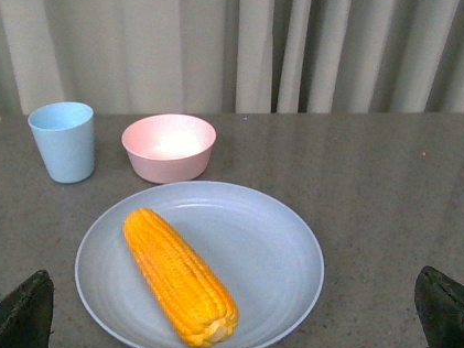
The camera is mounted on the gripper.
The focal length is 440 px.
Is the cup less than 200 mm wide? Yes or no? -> yes
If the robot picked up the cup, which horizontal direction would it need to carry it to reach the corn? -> right
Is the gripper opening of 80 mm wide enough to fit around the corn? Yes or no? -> yes
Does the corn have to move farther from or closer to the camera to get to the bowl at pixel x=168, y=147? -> farther
